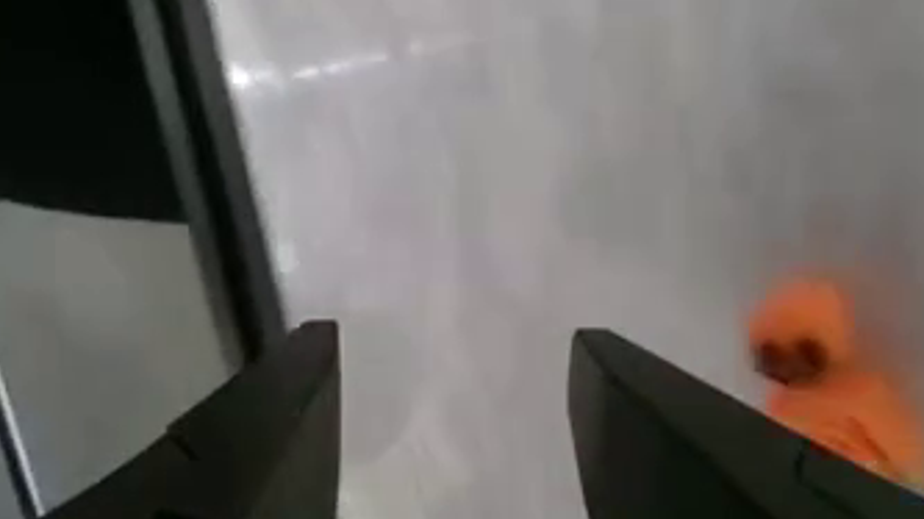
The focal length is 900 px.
Pushing a blind up over this picture from the bottom, which disappears first: the orange trinket @ (819, 381) or the rail @ (184, 123)? -> the orange trinket
Does the rail @ (184, 123) miss out on being the more distant of it and the orange trinket @ (819, 381) from the lens? -> no
Which statement about distance from the camera is false: the rail @ (184, 123) is nearer or the orange trinket @ (819, 381) is nearer? -> the rail is nearer
If this photo were mirrored left to right, would the orange trinket @ (819, 381) end up on the left half? -> yes
In standard pixel coordinates, does the rail @ (184, 123) have a smaller x-coordinate than the orange trinket @ (819, 381)? -> yes
